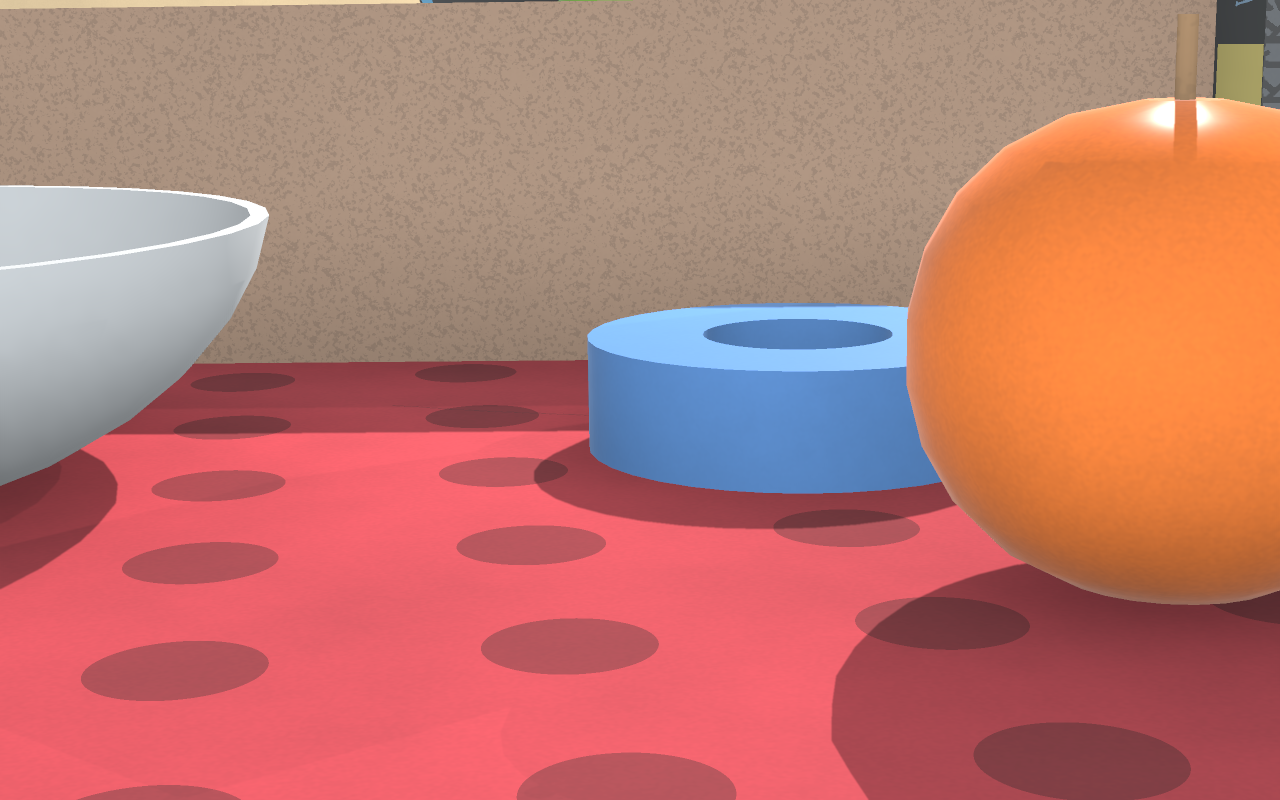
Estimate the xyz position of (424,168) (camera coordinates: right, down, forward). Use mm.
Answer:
(-45, -48, 411)

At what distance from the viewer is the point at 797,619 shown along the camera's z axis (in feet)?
0.783

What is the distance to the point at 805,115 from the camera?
407mm

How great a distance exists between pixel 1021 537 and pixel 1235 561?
2.5cm

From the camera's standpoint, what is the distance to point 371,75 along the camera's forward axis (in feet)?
1.338

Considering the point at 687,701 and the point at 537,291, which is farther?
the point at 537,291

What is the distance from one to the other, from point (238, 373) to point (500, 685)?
0.207 meters

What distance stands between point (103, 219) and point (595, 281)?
0.336 feet

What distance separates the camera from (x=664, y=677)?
21.9cm

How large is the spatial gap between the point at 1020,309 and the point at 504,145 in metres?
0.206

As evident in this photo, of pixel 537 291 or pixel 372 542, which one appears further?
pixel 537 291

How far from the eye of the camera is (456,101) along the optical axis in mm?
408

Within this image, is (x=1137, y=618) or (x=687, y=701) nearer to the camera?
(x=687, y=701)

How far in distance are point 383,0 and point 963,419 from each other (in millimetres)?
839

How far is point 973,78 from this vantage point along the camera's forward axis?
1.328 feet

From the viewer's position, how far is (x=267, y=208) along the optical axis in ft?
1.358

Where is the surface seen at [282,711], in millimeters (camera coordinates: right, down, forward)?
(-38, 33, 210)

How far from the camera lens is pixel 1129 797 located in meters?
0.184

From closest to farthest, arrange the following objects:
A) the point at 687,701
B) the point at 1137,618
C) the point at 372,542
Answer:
the point at 687,701
the point at 1137,618
the point at 372,542

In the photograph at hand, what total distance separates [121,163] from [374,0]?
0.630 metres

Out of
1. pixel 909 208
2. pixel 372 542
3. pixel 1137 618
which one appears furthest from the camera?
pixel 909 208

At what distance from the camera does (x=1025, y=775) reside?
0.189 meters

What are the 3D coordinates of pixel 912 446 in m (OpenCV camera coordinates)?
(0.042, 0.007, 0.303)
